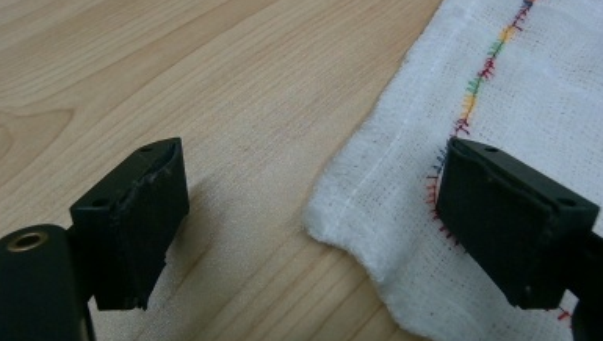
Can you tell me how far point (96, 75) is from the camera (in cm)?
11.9

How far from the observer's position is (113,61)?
12.2cm

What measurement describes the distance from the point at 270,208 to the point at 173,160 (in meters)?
0.033

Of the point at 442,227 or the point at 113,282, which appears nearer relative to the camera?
the point at 113,282

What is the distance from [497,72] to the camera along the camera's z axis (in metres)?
0.129

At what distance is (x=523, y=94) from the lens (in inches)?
4.93

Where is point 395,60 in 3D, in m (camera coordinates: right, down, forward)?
(0.035, -0.042, 0.129)

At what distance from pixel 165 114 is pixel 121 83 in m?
0.022

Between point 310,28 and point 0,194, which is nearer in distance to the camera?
point 0,194

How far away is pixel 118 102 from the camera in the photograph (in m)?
0.115

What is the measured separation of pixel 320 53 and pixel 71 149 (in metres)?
0.092

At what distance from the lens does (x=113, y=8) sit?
134 mm

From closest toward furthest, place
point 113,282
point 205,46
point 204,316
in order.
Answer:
1. point 113,282
2. point 204,316
3. point 205,46

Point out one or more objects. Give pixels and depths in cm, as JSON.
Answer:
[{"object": "coloured stitching", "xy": [489, 55], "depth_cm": 13.2}, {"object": "cloth", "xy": [506, 99], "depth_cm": 12.4}]

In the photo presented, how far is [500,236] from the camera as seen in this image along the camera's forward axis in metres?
0.075

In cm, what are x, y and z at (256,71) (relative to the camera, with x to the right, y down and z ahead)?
(-1.7, -3.6, 12.4)

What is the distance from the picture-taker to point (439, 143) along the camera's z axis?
0.374 feet

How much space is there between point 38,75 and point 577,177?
18.7cm
